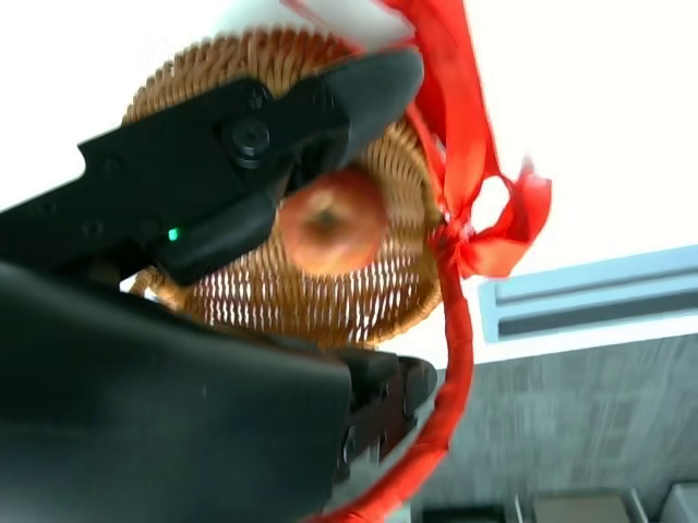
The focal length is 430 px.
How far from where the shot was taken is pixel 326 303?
9.28 inches

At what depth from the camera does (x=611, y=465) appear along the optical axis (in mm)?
1821

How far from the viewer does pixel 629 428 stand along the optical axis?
159.7 cm

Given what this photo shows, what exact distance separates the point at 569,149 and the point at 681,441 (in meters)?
1.971

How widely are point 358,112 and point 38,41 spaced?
234 millimetres

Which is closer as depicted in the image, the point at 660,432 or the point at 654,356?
the point at 654,356

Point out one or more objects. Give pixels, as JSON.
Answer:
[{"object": "reddish-yellow apple", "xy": [328, 218]}]

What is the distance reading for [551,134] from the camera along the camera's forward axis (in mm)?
253

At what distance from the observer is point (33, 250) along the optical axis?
0.202ft

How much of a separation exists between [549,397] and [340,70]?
162.9 cm

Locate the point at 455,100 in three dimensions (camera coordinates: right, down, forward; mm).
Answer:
(39, -62, 161)

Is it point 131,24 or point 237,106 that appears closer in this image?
point 237,106

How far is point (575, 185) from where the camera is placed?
10.85 inches

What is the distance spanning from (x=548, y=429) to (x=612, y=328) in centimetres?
148.4

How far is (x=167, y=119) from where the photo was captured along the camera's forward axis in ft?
0.241

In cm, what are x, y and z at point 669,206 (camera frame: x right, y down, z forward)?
(21.2, -3.9, 28.4)

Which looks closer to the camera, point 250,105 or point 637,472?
point 250,105

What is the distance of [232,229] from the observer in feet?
0.254
